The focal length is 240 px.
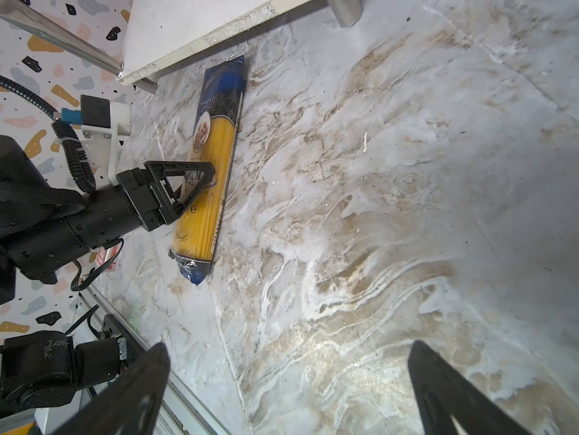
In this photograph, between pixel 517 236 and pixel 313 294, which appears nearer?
pixel 517 236

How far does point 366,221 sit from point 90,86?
0.732m

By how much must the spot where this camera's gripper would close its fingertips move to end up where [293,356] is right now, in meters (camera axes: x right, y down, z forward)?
(0.005, 0.076, 0.143)

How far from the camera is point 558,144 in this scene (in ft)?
0.494

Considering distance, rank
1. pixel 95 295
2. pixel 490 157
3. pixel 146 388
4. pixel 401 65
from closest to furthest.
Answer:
pixel 146 388
pixel 490 157
pixel 401 65
pixel 95 295

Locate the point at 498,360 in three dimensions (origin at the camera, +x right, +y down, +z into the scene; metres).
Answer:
(0.130, 0.083, 0.153)

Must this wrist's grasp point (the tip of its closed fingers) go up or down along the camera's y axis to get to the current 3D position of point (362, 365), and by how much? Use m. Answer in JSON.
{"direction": "down", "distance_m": 0.063}

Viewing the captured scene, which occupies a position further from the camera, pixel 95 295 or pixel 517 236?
pixel 95 295

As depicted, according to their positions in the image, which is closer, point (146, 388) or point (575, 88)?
point (146, 388)

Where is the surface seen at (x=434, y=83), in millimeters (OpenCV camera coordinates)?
(118, -102, 197)

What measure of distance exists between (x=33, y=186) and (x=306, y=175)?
0.244m

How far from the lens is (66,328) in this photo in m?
0.620

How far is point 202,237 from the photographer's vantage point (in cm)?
31.9

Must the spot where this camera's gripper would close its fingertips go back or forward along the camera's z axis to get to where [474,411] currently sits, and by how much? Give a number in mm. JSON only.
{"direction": "back", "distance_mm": 32}

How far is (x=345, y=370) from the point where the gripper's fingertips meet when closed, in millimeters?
142

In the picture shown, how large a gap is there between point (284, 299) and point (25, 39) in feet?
2.399

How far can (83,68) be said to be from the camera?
57.4 centimetres

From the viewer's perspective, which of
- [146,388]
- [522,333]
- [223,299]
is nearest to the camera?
[146,388]

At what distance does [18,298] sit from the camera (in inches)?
21.56

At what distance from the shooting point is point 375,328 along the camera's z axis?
0.198 metres

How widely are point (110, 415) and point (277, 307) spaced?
0.656 ft

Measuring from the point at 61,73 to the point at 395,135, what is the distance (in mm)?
736

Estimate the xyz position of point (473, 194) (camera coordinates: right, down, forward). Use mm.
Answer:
(130, -15, 172)

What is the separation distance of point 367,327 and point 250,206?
179 mm

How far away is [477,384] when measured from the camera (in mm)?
157

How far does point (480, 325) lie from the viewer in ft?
0.526

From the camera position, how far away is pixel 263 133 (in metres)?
0.307
